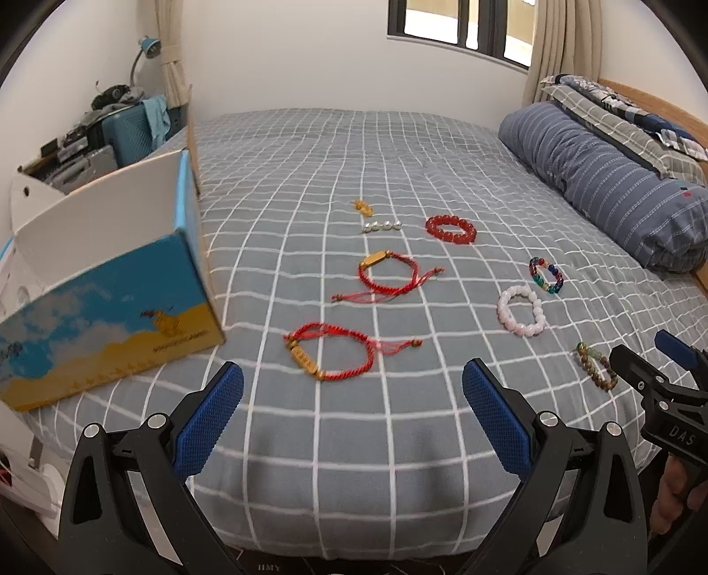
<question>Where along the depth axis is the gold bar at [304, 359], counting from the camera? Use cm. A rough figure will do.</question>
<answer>21</answer>
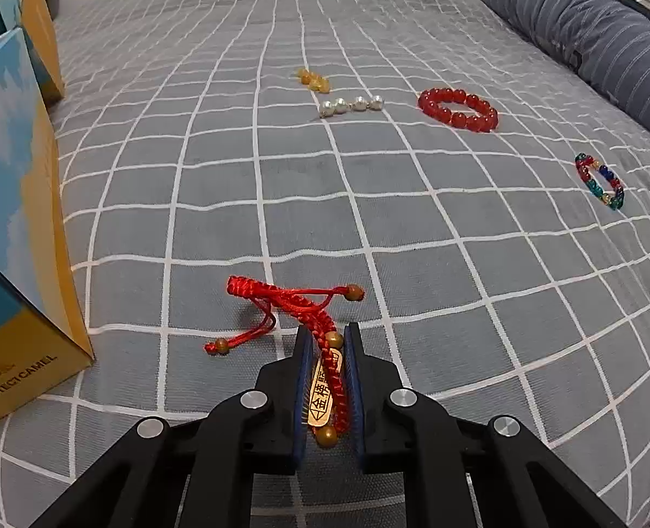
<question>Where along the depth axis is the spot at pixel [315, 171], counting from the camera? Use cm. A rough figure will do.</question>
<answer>19</answer>
